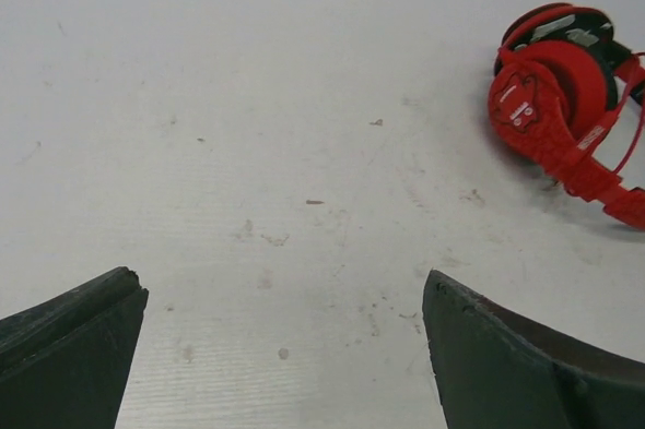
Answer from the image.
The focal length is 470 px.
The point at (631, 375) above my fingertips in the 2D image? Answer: no
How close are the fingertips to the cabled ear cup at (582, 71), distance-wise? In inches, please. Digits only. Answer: 11.2
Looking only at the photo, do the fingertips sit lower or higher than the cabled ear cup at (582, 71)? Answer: lower
